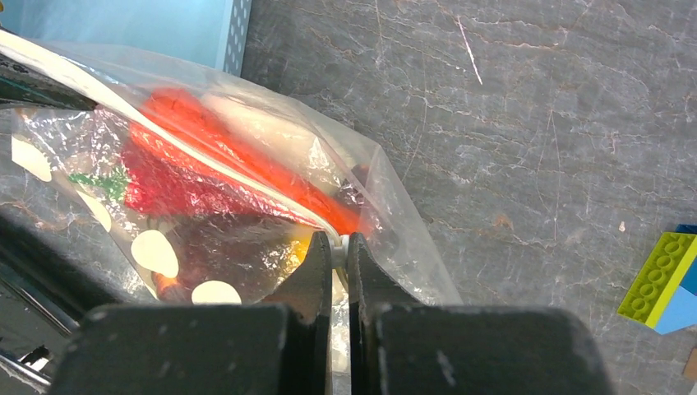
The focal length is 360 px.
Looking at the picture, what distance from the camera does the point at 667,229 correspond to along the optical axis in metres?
0.352

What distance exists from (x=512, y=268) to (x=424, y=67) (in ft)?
0.686

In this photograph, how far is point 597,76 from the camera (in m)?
0.347

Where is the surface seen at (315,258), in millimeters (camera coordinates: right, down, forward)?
(-10, 19, 111)

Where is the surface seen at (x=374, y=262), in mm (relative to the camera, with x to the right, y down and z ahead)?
(8, 19, 107)

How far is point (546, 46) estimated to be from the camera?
0.343 meters

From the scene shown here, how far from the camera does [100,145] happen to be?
0.543ft

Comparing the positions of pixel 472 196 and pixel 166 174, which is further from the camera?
pixel 472 196

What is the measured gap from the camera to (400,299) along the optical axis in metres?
0.081

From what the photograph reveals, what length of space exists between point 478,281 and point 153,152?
293mm

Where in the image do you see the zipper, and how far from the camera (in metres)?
(205, 160), 0.170 metres

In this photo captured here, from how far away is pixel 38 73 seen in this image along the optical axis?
0.133m

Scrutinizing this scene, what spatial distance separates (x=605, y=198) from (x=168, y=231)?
384mm

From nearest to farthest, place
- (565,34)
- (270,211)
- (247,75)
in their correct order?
(270,211) → (247,75) → (565,34)

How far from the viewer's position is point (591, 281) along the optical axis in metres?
0.346

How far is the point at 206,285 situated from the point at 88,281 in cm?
20.1

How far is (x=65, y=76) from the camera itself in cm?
13.9

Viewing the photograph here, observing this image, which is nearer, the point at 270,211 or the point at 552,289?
the point at 270,211
